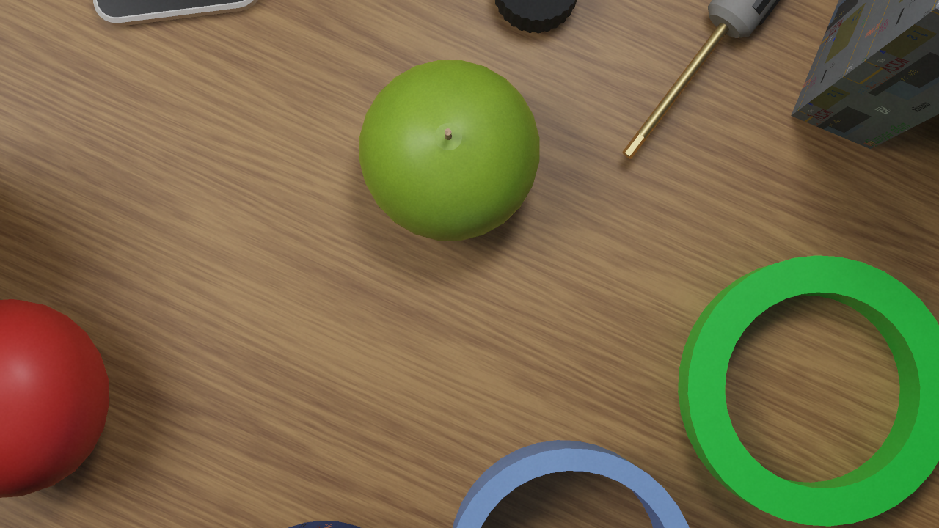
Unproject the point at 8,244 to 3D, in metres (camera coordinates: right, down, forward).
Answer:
(-0.189, -0.008, 0.536)

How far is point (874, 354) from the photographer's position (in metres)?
0.533

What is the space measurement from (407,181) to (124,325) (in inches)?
5.57

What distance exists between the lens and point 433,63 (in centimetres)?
49.4

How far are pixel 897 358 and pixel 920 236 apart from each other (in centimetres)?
5.1

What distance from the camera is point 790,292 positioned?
511mm

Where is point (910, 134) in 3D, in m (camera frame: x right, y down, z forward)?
(0.182, -0.053, 0.540)

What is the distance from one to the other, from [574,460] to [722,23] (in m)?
0.188

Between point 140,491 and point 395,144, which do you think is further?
point 140,491

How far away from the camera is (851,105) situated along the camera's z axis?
19.37 inches

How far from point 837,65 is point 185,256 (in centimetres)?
26.7

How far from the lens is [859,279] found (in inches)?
20.13

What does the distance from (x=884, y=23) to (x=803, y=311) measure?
0.465 feet

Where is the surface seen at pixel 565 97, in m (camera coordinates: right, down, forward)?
(0.040, -0.069, 0.541)

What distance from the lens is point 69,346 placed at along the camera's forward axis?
1.585 ft

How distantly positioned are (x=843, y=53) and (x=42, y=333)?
1.023 feet

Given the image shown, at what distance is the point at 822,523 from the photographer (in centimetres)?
50.5

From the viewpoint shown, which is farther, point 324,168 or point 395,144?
point 324,168

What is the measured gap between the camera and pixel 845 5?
0.521m

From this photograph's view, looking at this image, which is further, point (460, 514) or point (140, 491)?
point (140, 491)

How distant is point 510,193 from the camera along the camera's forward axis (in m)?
0.487
